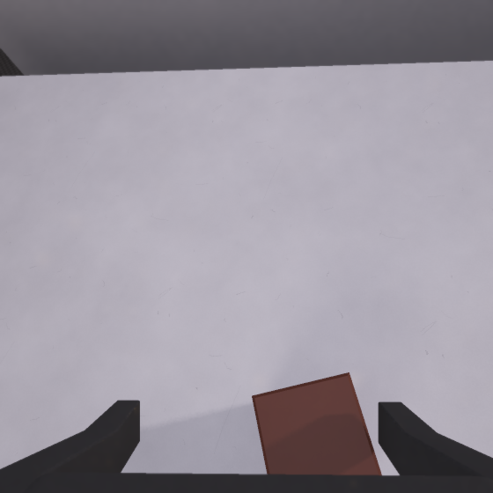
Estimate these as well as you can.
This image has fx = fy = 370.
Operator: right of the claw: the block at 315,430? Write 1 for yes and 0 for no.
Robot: 1
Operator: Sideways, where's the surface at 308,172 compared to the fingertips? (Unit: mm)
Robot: 39 mm right
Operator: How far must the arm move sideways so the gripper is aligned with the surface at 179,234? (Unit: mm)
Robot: 57 mm left
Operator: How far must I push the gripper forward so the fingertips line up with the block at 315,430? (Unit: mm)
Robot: approx. 10 mm
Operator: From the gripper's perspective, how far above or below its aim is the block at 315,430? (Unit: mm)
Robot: 8 mm down
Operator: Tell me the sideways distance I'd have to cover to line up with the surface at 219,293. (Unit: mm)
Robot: 24 mm left
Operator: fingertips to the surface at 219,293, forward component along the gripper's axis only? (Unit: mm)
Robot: approx. 95 mm
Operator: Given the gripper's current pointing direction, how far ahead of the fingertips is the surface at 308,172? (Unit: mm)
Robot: approx. 121 mm
